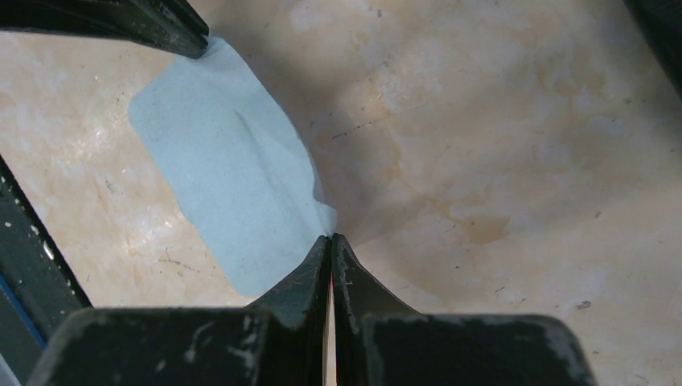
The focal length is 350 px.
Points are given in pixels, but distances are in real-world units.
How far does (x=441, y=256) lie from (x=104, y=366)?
0.164 meters

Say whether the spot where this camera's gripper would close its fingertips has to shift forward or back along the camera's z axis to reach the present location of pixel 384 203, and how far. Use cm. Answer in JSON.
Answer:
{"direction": "forward", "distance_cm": 2.9}

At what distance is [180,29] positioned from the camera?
5.36 inches

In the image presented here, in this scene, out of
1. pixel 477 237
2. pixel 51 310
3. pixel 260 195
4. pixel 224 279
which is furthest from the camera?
pixel 51 310

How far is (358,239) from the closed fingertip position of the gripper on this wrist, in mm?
40

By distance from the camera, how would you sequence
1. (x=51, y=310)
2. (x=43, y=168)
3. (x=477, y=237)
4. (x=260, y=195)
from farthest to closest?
(x=51, y=310), (x=43, y=168), (x=260, y=195), (x=477, y=237)

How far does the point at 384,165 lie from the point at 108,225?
0.194 m

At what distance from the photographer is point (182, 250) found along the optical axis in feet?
0.730

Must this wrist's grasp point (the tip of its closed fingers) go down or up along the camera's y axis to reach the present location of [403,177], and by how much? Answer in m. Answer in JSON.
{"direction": "up", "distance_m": 0.029}

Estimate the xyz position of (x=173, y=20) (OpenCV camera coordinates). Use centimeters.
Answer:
(-6.5, -6.7, 13.2)

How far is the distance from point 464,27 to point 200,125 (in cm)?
14.5

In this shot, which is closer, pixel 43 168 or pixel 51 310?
pixel 43 168

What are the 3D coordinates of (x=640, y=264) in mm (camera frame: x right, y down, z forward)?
(132, 31, 152)

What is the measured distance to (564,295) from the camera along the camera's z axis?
0.164 meters

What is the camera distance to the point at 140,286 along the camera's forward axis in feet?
0.791

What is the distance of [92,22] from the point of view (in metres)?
0.129

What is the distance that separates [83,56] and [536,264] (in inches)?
11.00

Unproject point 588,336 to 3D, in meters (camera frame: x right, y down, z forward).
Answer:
(0.119, 0.068, 0.165)

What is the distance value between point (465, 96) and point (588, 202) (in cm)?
7.1

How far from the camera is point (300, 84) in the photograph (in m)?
0.176

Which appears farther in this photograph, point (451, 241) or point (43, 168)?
point (43, 168)

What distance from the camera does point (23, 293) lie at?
0.905 feet

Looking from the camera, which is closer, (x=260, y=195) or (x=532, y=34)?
(x=532, y=34)

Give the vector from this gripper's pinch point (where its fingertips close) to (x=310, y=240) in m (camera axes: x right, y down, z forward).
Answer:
(-0.013, 0.005, 0.043)

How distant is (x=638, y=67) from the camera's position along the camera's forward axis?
0.446 feet

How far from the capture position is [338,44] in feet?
0.543

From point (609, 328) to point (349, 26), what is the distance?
187 mm
